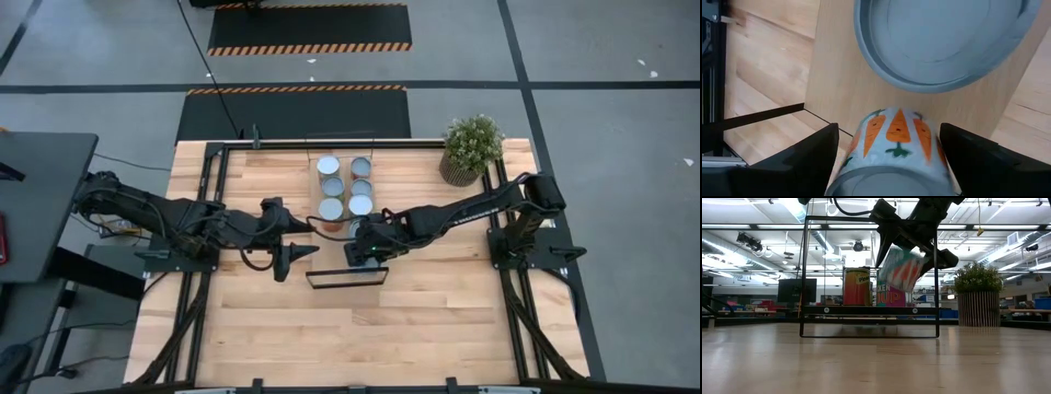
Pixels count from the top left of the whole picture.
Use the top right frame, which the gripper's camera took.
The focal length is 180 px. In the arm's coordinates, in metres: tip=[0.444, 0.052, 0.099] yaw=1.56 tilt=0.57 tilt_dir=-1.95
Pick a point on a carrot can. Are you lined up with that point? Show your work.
Carrot can: at (892, 147)
Where the gripper would land: (892, 129)
Offset right in the image: about 0.015 m
Offset up in the image: about 0.004 m
Image right, in the arm's axes = (cos(yaw), sin(yaw)) = (cos(1.56), sin(1.56)) = (0.011, 1.000)
Image up, in the arm's axes = (-sin(yaw), cos(yaw)) = (-1.000, 0.011)
Move = offset right * image right + offset up * image up = 0.015 * (0.011, 1.000) + 0.004 * (-1.000, 0.011) = (-0.004, 0.015) m
Target = tip + move = (0.444, 0.052) + (-0.004, 0.015) = (0.440, 0.067) m
Length of the move = sqrt((-0.004)^2 + 0.015^2) = 0.016 m
Lined up (within 0.02 m)? 0.016 < 0.02, so yes
